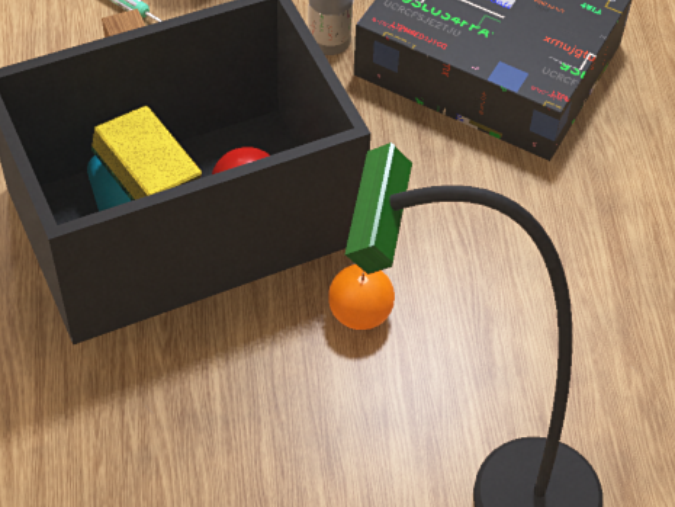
Guess how far the box near column 491, row 37 is from the lens. No need to be exact. -> about 1.5 meters
So how far away from us is the sponge near column 142, row 154 in this picture? No need to be exact. -> about 1.4 meters
Camera-to-bottle near column 331, row 7 range? No need to be exact. -> about 1.6 meters
How far is the spot at column 106, row 90 from me, looking through this camera? No need to be exact. -> about 1.4 meters
The sponge near column 142, row 154 to the bottle near column 331, row 7, how far? No need to be exact. -> about 0.3 meters
